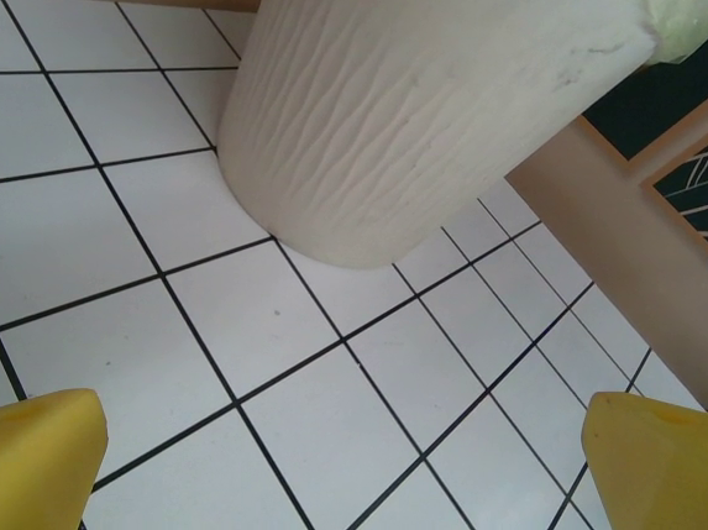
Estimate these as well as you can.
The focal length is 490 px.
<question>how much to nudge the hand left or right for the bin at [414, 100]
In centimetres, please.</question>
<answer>4.1 to the right</answer>
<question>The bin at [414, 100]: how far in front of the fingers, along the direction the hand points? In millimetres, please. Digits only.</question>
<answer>216</answer>
